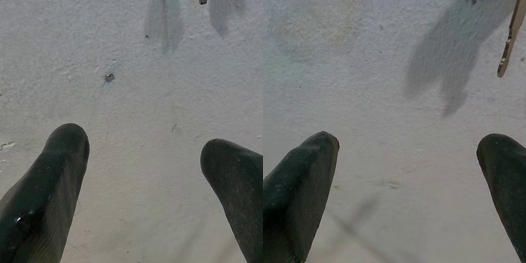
- closer to viewer the key blade seen at column 512, row 38 vs the spot at column 431, row 212: the key blade seen at column 512, row 38
- the spot at column 447, row 198–the key blade seen at column 512, row 38 distance: 15.1 centimetres
- lens-to-spot at column 314, row 86 distance: 16.4 centimetres
- the spot at column 447, row 198 or the spot at column 424, row 60 farther away: the spot at column 447, row 198
- the spot at column 290, row 53 camera range: 15.1 centimetres
- depth to the spot at column 485, row 83: 13.3 centimetres
- the spot at column 464, row 64 distance from the spot at column 431, row 212: 16.5 centimetres
